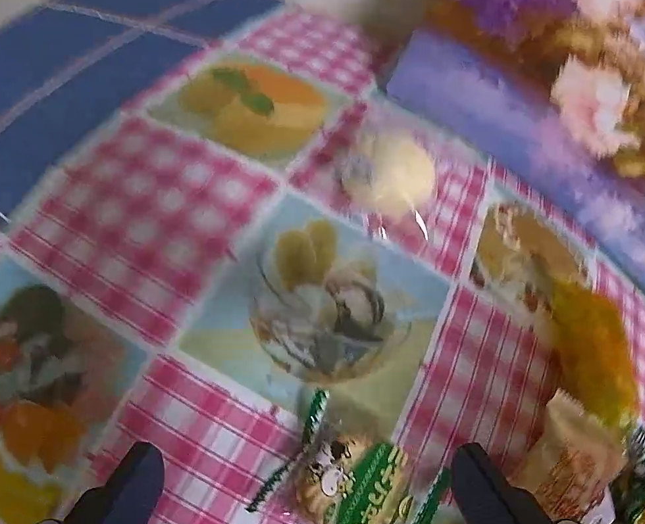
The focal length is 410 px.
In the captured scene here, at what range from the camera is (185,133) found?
25.4cm

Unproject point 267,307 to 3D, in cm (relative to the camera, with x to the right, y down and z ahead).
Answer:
(-2.8, 2.3, 20.4)

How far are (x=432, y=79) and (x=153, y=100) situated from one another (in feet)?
0.713

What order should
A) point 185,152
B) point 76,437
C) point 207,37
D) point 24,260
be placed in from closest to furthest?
point 76,437 → point 24,260 → point 185,152 → point 207,37

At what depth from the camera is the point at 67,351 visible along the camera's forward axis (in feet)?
0.547

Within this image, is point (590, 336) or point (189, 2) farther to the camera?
point (189, 2)

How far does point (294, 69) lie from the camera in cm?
31.9

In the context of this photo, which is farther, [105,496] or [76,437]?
[76,437]

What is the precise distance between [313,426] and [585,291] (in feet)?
0.629

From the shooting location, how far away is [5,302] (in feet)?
0.556

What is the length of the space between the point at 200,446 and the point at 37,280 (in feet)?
0.419

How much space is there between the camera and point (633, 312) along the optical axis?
28.6 centimetres

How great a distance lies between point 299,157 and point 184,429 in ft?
0.598

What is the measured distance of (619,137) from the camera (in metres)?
0.256

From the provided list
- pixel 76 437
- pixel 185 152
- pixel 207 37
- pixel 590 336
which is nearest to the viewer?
pixel 76 437

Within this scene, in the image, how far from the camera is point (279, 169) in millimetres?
254

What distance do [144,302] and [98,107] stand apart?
0.171 meters

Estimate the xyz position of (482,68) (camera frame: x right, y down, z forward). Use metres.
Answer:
(0.127, -0.161, 0.282)

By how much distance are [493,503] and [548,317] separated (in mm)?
211

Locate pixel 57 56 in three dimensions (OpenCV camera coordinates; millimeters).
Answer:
(-236, -206, 282)

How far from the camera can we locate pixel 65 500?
0.430 ft

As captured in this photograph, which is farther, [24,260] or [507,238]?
[507,238]

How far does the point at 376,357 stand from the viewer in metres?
0.204
